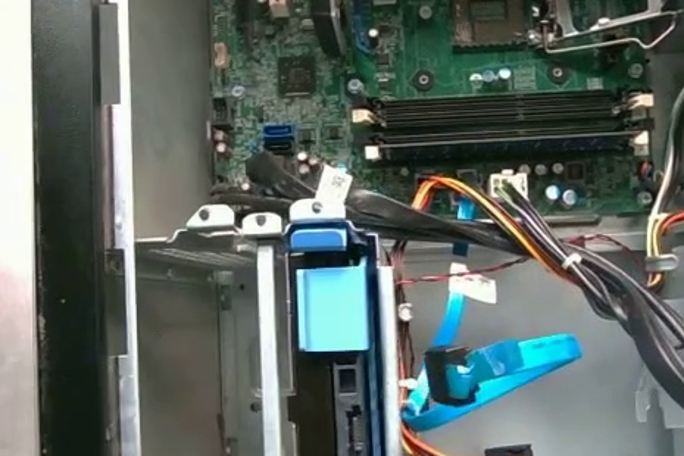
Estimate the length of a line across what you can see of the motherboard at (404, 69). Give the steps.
True size ≈ 24.4 cm
Edge pixels: (214, 69), (647, 69)
Apparent size = 647 - 214 = 433 px
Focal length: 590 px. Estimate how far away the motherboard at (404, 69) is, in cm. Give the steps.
Depth = focal length × true size / apparent size = 590 × 24.4 / 433 = 33.2 cm
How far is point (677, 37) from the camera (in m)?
0.313
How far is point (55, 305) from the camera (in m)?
0.168
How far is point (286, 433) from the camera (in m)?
0.188
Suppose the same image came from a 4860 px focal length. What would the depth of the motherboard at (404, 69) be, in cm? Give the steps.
Depth = focal length × true size / apparent size = 4860 × 24.4 / 433 = 273.9 cm
